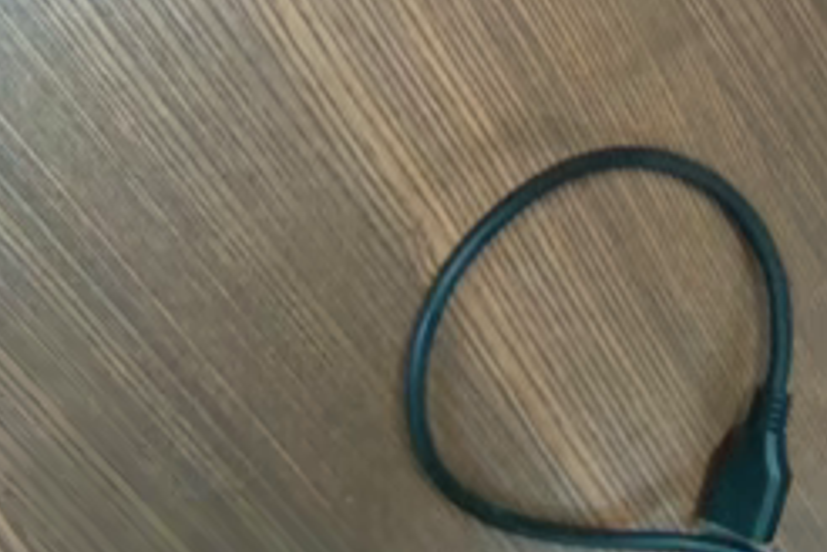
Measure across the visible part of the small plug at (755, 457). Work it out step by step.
True span ~ 4.2 cm
Edges: (732, 530), (776, 396)
Span in pixels = sqrt((776 - 732)**2 + (530 - 396)**2) = 141 px
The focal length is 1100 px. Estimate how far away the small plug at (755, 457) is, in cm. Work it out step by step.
Distance from the camera = focal length * true span / span in pixels = 1100 * 4.2 / 141 = 32.8 cm
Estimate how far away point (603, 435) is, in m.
0.31
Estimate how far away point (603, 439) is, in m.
0.31
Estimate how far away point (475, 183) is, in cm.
28.8
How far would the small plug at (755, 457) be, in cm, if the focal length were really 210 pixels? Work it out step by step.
Distance from the camera = focal length * true span / span in pixels = 210 * 4.2 / 141 = 6.3 cm
